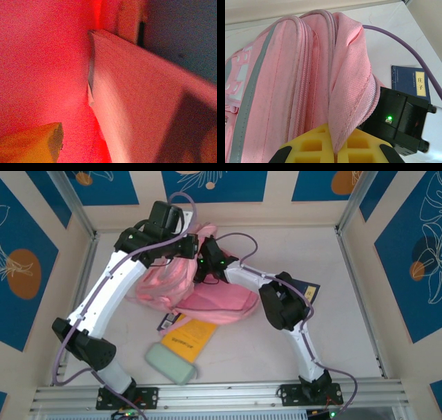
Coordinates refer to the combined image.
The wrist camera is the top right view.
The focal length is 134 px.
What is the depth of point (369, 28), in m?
0.55
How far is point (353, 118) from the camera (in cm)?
6.8
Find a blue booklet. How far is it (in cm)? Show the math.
Location: (411, 82)
Edge pixels: (391, 82), (428, 85)
Apparent size = √((428 − 391)² + (85 − 82)²) = 37 px
Actual size ≈ 13.4 cm
Depth = focal length × actual size ÷ apparent size = 134 × 13.4 ÷ 37 = 48.5 cm
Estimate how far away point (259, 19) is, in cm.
45.6
